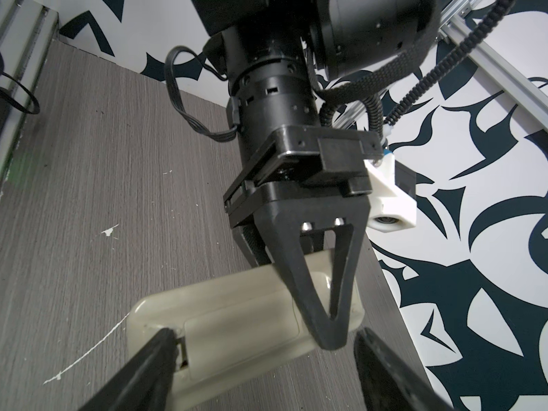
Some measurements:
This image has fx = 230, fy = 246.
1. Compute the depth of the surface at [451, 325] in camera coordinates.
The surface at [451, 325] sits about 0.525 metres away.
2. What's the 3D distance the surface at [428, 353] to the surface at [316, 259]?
The distance is about 0.604 metres.
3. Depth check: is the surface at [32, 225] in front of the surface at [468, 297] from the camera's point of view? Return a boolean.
True
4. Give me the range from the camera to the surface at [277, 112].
Somewhere near 0.135 metres.
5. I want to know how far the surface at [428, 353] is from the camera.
Maybe 0.548 metres.
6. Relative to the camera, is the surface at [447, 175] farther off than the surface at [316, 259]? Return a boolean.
True
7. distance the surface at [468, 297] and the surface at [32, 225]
Somewhere around 0.754 metres.
